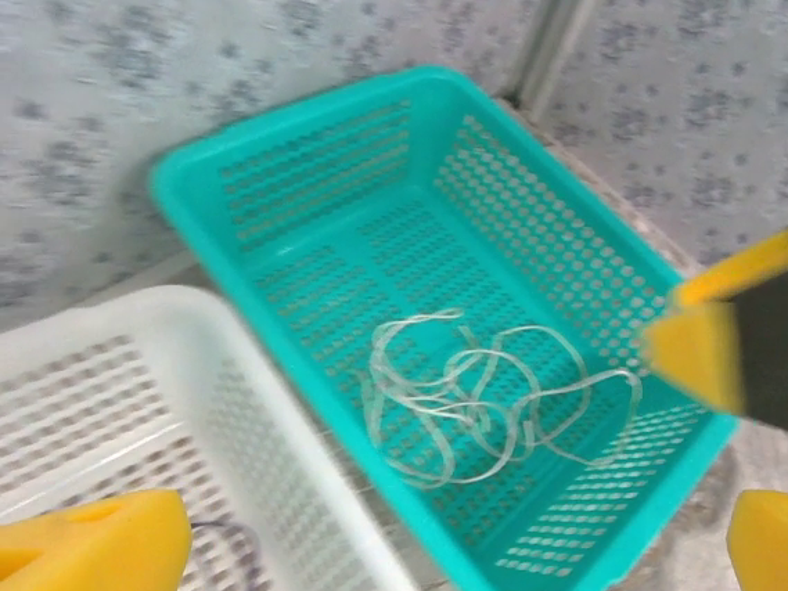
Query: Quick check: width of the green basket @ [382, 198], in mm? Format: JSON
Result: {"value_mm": 358}
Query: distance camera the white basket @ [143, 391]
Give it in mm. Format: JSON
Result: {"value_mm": 318}
